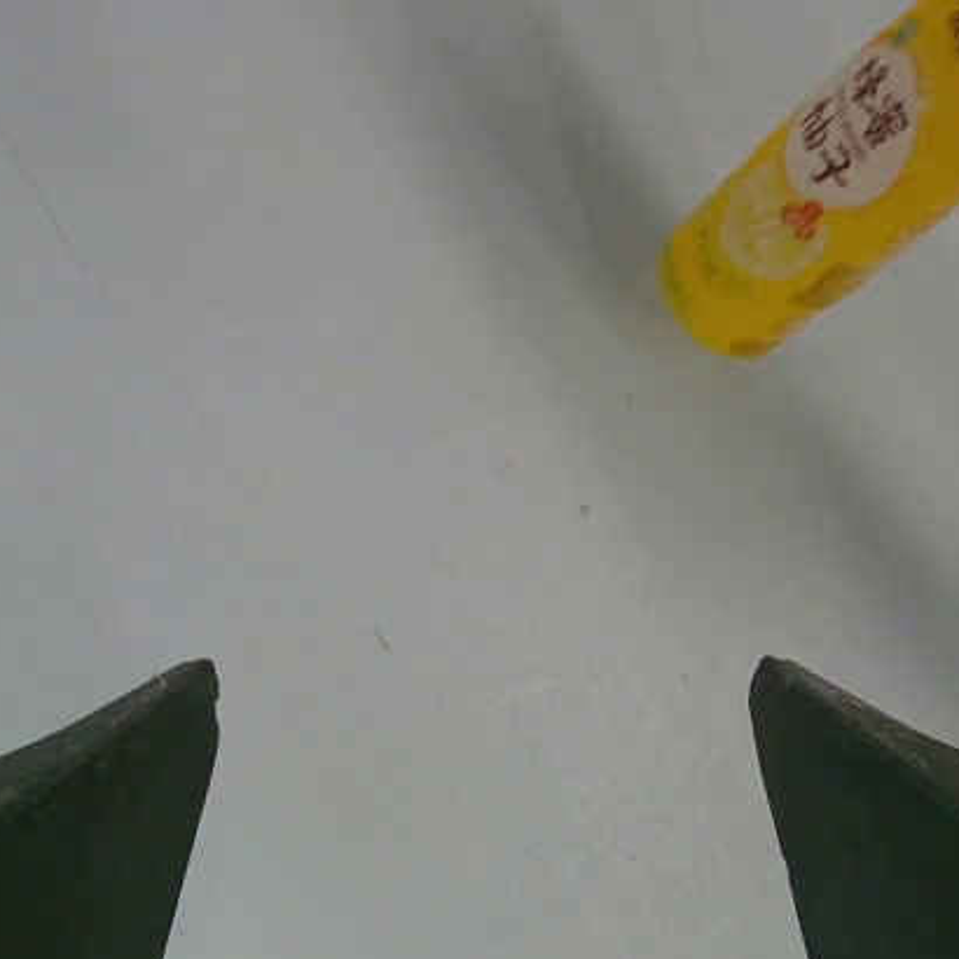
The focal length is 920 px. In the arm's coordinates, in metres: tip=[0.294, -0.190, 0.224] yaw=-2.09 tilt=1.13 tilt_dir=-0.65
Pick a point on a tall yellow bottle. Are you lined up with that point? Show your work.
Tall yellow bottle: pixel (936, 104)
Going straight down, the gripper lands at: (345, 736)
Offset right in the picture: about 0.174 m
Offset up in the picture: about 0.203 m
Picture right, in the arm's axes = (cos(yaw), sin(yaw)) = (cos(-2.09), sin(-2.09)) = (-0.496, -0.868)
Picture up, in the arm's axes = (-sin(yaw), cos(yaw)) = (0.868, -0.496)
Move = offset right * picture right + offset up * picture up = 0.174 * (-0.496, -0.868) + 0.203 * (0.868, -0.496) = (0.090, -0.252) m
New position = tip + move = (0.294, -0.190) + (0.090, -0.252) = (0.384, -0.442) m
Distance to move = sqrt(0.090^2 + (-0.252)^2) = 0.268 m
Lined up (within 0.02 m)? 0.268 >= 0.02, so no
